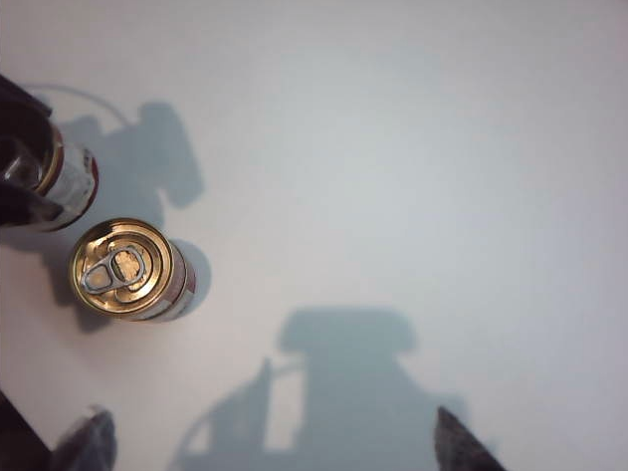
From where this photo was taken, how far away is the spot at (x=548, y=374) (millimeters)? 320 millimeters
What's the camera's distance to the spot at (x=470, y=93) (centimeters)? 37.3 centimeters
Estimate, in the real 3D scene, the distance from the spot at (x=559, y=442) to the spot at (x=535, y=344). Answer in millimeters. 67 millimeters
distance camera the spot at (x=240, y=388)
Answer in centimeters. 30.2 centimeters
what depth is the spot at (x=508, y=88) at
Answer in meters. 0.377 meters
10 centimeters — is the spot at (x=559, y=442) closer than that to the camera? No
